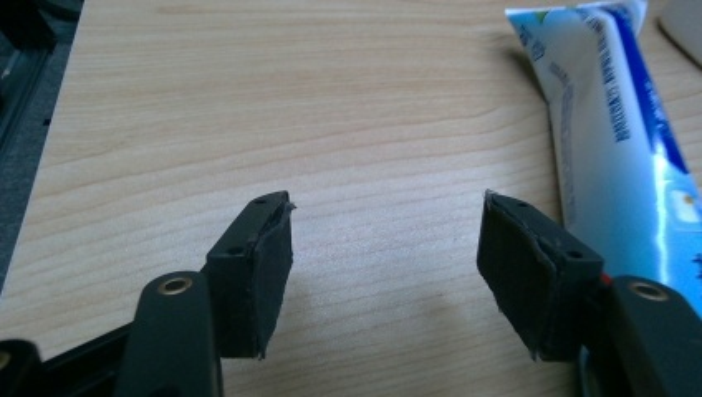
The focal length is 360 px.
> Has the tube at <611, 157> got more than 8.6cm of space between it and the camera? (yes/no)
Yes.
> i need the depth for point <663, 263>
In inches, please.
3.5in, roughly.
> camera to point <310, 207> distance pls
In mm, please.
Point <310, 207> sits about 133mm away.
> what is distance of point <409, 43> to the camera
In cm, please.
18.5cm or so.
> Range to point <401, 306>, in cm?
It's roughly 11.7cm from the lens.
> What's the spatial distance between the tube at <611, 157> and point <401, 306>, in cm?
8.0cm or so.
